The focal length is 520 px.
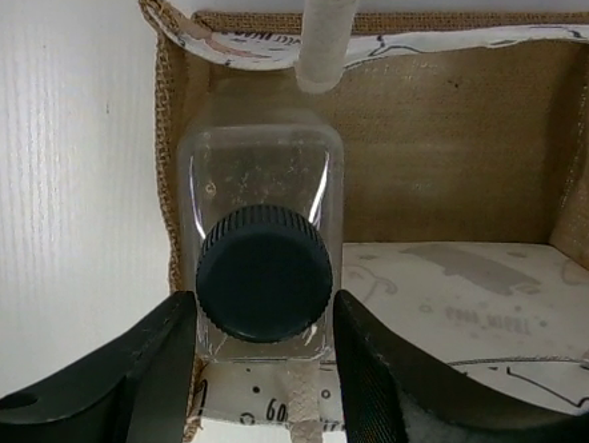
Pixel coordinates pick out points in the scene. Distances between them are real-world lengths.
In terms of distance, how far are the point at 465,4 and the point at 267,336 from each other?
22.8cm

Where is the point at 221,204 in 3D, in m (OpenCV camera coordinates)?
(-0.019, -0.004, 0.137)

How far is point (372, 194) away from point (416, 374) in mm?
222

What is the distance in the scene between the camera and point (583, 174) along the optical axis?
267mm

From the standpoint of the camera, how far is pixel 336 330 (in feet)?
0.478

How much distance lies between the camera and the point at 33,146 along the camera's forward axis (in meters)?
0.288

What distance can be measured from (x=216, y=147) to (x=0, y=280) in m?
0.248

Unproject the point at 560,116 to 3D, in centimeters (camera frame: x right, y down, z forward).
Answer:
(14.7, -5.8, 29.9)

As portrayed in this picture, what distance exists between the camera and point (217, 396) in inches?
6.91

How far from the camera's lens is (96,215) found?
30.3cm

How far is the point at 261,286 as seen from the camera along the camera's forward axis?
127 millimetres

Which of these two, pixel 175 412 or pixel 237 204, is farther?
pixel 237 204

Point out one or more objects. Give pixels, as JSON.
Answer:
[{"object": "clear bottle", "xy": [264, 183]}]

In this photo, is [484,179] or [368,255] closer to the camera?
[368,255]

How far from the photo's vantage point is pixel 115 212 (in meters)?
0.304

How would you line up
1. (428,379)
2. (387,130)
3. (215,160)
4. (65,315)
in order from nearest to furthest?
1. (428,379)
2. (215,160)
3. (387,130)
4. (65,315)

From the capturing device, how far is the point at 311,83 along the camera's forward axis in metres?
0.133

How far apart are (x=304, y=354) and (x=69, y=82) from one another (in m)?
0.210
